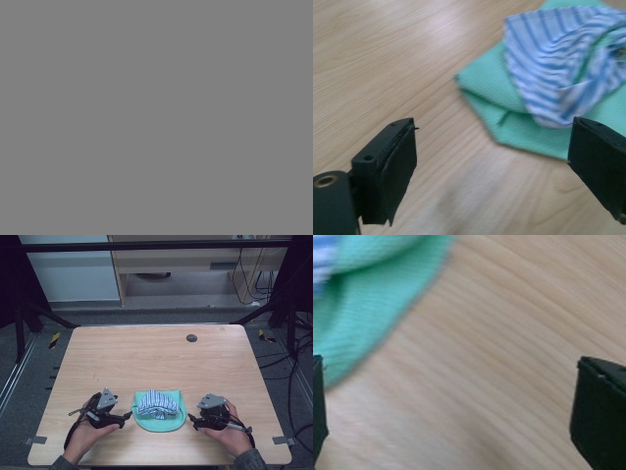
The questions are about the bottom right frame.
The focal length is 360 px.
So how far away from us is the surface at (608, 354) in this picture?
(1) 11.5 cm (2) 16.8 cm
(2)
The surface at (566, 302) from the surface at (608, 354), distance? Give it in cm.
3.0 cm.
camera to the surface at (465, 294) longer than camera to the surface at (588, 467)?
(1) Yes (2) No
(1)
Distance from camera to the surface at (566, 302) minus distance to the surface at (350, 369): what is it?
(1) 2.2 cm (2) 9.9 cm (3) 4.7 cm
(3)
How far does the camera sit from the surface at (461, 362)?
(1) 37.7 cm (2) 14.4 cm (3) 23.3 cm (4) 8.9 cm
(2)
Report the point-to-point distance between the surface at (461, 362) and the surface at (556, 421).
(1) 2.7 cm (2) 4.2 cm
(2)
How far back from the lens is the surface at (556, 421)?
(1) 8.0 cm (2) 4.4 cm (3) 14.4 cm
(3)
